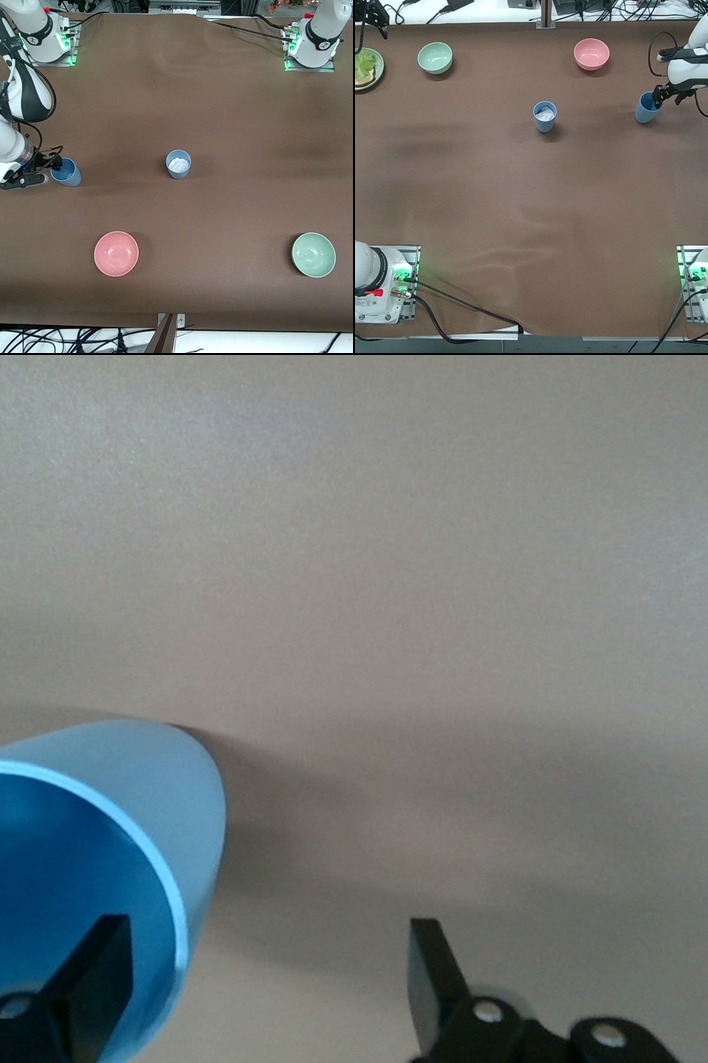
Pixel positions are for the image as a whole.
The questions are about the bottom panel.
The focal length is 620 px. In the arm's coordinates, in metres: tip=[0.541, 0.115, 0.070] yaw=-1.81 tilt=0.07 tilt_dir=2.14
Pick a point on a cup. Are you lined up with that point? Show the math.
Cup: at (28, 862)
Spot straight below the gripper: (293, 844)
Error right in the image: about -0.081 m
Error up in the image: about 0.010 m (measured parallel to the ground, though from here the point appears below the landing spot)
Image right, in the arm's axes = (cos(yaw), sin(yaw)) = (cos(-1.81), sin(-1.81)) = (-0.237, -0.972)
Image up, in the arm's axes = (-sin(yaw), cos(yaw)) = (0.972, -0.237)
Move = error right * image right + error up * image up = -0.081 * (-0.237, -0.972) + 0.010 * (0.972, -0.237) = (0.029, 0.076) m
New position = tip + move = (0.541, 0.115) + (0.029, 0.076) = (0.570, 0.191) m
Distance to move = sqrt(0.029^2 + 0.076^2) = 0.081 m
Lined up (within 0.02 m)? 0.081 >= 0.02, so no
